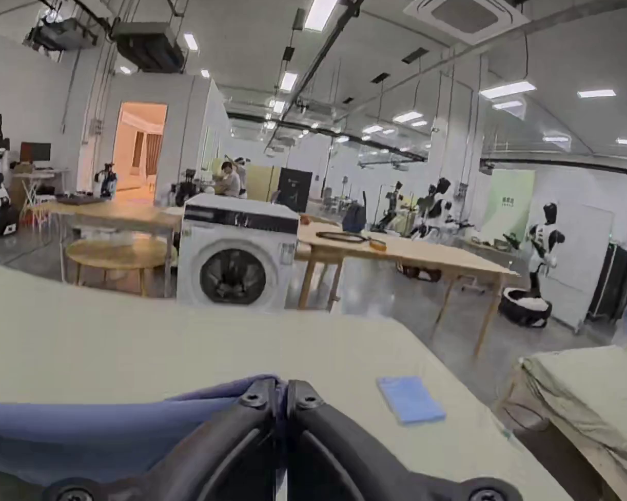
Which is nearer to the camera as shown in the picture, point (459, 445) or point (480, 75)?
point (459, 445)

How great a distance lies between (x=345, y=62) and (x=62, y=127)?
7.93 meters

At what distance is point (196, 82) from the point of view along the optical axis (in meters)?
5.28

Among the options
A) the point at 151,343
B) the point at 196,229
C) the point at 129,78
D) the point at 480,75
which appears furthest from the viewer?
the point at 480,75

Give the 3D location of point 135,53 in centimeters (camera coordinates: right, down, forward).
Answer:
(-314.9, -371.1, 388.5)

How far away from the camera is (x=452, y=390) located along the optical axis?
70.9 cm

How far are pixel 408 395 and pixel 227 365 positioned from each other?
0.46 meters

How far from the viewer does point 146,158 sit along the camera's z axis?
5569mm

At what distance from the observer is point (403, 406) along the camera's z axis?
607mm

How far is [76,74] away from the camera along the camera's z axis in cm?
386.7

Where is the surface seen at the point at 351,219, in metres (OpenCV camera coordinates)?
(0.274, -0.225, 2.091)

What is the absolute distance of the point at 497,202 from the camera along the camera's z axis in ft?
15.04

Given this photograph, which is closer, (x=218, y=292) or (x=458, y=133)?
(x=218, y=292)

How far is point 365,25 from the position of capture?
5.57 m

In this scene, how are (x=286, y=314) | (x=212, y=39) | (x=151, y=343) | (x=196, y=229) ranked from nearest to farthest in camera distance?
(x=151, y=343) → (x=286, y=314) → (x=196, y=229) → (x=212, y=39)

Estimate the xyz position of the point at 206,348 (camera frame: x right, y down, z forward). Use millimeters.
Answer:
(-273, 255, 693)

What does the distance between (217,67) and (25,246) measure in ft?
24.96

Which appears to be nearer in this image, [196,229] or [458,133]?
[196,229]

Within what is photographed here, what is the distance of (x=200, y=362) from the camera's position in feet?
2.07

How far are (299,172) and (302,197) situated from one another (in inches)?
27.76

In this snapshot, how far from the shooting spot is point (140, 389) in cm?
48.3

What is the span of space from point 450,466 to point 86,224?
183.8cm

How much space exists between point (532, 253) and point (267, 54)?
846.9 cm
